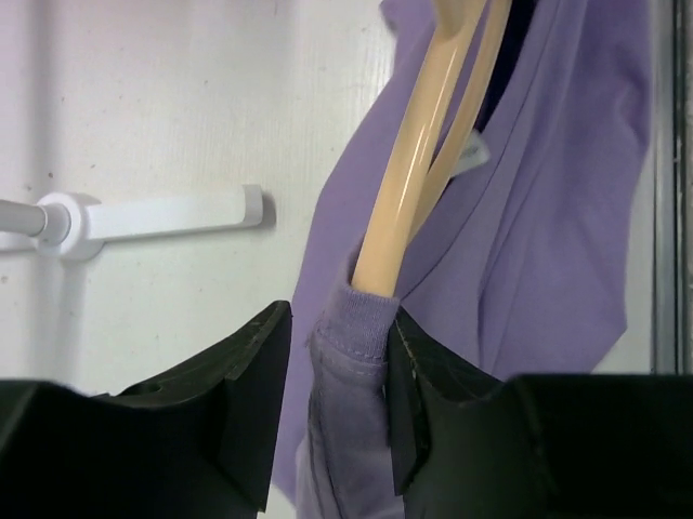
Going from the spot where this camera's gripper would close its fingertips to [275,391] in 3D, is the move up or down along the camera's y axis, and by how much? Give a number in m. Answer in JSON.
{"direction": "down", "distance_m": 0.021}

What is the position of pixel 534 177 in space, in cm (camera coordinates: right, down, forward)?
(10.9, -5.2, 24.8)

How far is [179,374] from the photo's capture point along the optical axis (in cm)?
8.4

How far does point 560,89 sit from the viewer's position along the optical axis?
9.71 inches

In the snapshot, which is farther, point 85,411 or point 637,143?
point 637,143

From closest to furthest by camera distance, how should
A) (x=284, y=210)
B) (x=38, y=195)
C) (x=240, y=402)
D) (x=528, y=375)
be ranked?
(x=528, y=375), (x=240, y=402), (x=284, y=210), (x=38, y=195)

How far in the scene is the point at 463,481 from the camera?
51 millimetres

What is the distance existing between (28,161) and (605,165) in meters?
0.474

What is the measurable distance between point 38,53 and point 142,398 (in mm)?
467

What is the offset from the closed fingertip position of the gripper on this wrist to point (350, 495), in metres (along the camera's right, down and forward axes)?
(0.006, 0.055, -0.019)

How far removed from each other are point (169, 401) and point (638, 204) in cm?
30.6

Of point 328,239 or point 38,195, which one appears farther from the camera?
point 38,195

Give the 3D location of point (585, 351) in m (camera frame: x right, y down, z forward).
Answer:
(0.143, 0.053, 0.254)

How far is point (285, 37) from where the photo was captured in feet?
1.093

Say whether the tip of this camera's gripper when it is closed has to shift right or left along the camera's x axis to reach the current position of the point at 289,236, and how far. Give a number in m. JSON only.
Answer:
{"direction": "left", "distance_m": 0.040}

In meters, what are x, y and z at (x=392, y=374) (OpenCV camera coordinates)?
(0.010, 0.025, 0.098)

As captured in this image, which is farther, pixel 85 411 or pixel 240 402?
pixel 240 402

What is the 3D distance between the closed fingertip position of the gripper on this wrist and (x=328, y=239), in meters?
0.146

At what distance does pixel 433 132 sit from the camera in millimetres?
113

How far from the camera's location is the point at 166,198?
1.088 ft

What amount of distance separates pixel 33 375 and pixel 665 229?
0.518 metres

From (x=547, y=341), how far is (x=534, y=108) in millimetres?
137

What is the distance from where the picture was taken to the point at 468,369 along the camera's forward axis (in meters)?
0.086

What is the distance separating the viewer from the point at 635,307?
0.272m

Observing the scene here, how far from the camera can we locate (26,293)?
38.4 centimetres

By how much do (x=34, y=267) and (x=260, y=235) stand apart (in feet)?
0.741

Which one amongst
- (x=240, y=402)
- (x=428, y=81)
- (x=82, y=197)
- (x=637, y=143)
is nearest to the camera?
(x=240, y=402)
